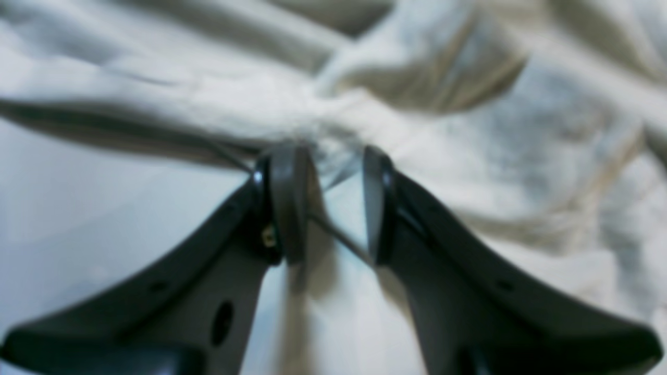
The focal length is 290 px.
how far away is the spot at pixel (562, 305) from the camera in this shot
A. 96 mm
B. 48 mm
B. 48 mm

